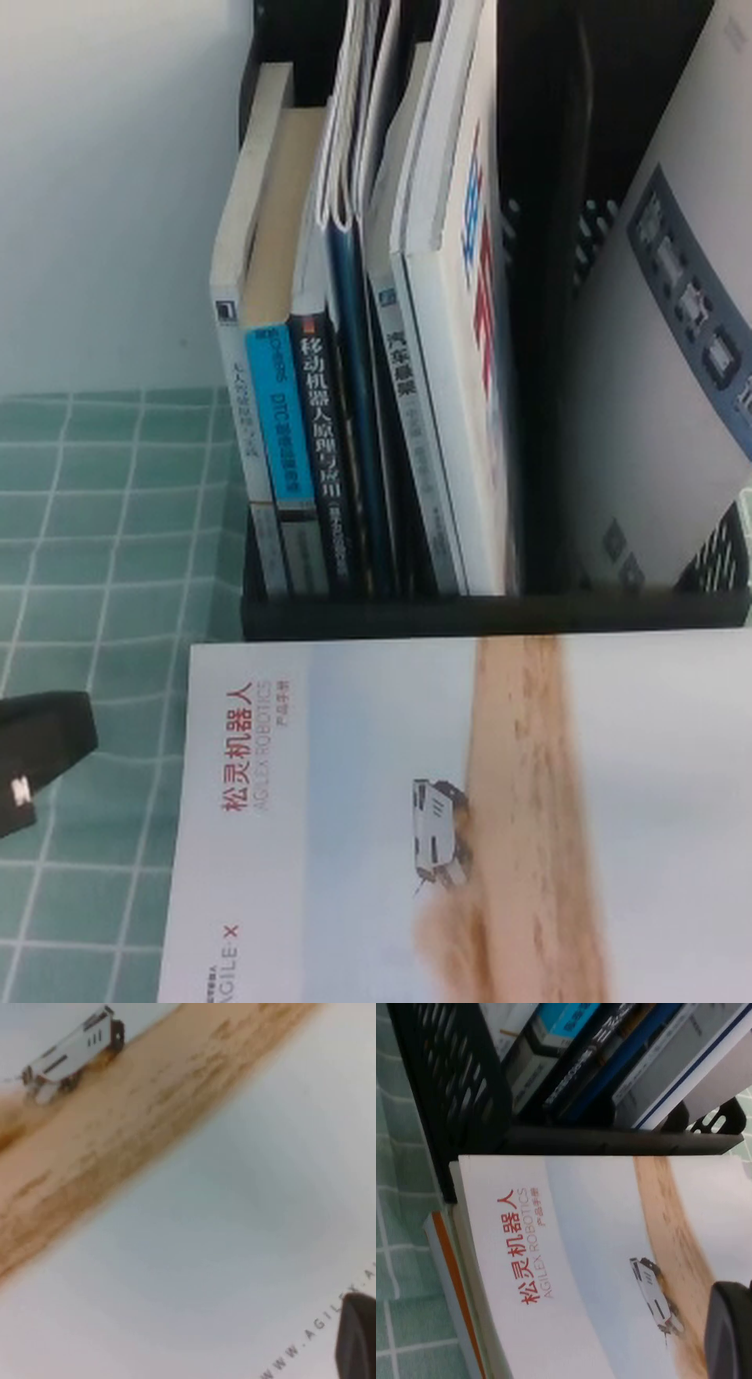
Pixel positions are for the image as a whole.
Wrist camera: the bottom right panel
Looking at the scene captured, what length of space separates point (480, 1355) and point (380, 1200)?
0.112 m

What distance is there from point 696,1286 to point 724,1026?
0.165 m

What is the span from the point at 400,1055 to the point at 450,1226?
16.3cm

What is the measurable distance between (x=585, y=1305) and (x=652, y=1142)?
0.144m

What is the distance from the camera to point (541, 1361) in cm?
23.3

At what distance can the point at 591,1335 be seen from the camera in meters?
0.257

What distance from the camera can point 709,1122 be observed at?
44.6cm

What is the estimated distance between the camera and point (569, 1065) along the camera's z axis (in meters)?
0.292

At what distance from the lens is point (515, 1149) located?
0.287 metres

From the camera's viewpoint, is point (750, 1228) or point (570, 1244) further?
point (750, 1228)

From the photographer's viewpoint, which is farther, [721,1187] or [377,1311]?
[721,1187]

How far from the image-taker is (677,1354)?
11.13 inches

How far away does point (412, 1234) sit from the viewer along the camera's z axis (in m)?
0.299

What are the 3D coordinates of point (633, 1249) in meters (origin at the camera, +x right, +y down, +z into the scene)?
(0.045, 0.038, 0.307)

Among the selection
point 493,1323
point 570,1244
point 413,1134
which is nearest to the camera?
point 493,1323

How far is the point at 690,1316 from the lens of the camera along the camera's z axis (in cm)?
30.5

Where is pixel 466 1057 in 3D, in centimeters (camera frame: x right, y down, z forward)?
(-6.3, -8.6, 30.8)
